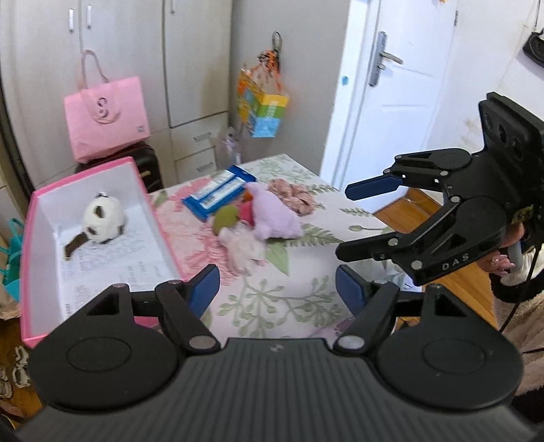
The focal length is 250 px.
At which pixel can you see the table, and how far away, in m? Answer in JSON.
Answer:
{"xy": [289, 292], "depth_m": 0.352}

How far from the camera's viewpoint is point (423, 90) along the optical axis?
3.426ft

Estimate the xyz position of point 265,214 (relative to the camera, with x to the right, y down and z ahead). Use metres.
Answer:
(-0.014, 0.007, 0.376)

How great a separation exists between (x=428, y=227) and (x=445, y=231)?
0.02m

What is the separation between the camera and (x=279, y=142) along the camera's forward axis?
3.532 feet

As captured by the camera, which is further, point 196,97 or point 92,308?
point 196,97

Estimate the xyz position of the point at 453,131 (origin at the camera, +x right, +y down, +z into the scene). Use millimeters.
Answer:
(1099, -486, 1229)

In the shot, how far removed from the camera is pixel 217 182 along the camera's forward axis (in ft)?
1.58

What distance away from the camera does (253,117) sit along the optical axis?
0.95 metres

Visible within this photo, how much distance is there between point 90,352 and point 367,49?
948 millimetres

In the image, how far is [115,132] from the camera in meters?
0.77

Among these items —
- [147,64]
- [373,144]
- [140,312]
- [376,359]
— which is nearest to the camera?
[376,359]

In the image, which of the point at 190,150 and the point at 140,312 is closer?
the point at 140,312

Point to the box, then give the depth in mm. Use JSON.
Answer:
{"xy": [146, 204], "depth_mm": 332}

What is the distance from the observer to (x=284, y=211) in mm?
403

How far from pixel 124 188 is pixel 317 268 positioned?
36.7cm

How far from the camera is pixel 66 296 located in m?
0.27

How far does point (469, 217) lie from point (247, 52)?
1169mm

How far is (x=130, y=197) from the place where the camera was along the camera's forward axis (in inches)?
16.72
